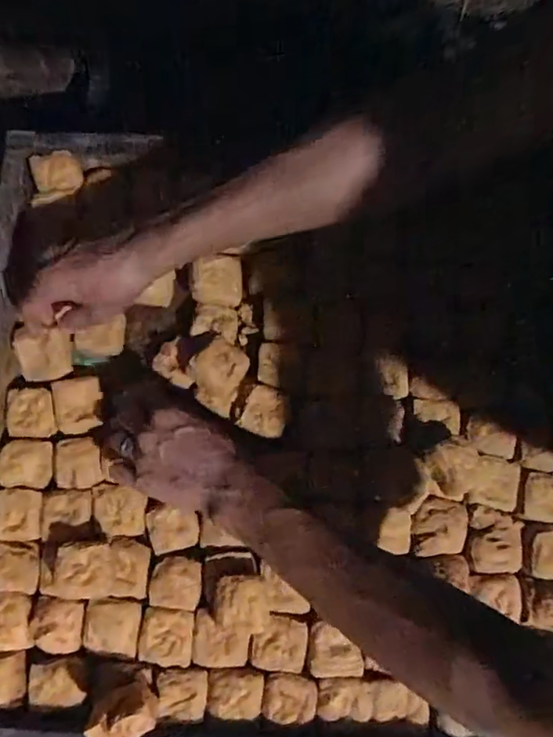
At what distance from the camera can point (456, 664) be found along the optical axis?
311 mm

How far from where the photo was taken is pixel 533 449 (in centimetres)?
52.9

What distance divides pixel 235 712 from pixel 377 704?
0.125 meters

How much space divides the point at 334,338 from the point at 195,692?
35.5 centimetres

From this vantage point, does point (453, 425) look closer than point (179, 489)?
No

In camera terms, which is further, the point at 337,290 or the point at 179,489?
the point at 337,290

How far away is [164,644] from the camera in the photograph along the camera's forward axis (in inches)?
18.48

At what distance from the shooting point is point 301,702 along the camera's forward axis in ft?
1.496

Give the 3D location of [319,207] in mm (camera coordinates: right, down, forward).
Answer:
(34, -124, 436)

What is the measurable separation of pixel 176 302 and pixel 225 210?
0.179 meters

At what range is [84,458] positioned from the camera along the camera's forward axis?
51.9 centimetres

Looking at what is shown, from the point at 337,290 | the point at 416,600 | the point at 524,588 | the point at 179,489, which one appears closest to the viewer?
the point at 416,600

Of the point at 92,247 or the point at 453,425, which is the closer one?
the point at 92,247

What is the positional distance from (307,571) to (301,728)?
0.180 m

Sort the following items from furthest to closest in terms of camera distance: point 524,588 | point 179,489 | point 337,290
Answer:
point 337,290 > point 524,588 > point 179,489

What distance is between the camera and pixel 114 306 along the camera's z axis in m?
0.476

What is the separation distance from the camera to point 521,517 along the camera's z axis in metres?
0.508

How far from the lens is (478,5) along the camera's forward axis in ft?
2.435

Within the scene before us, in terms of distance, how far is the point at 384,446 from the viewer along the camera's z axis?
52.9cm

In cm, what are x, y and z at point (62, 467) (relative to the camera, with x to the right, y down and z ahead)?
(-20.5, 9.6, 51.6)

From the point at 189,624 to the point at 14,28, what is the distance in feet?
2.857

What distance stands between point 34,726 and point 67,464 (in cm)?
22.3

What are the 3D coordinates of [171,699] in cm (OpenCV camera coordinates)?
(-9.1, 28.8, 45.4)
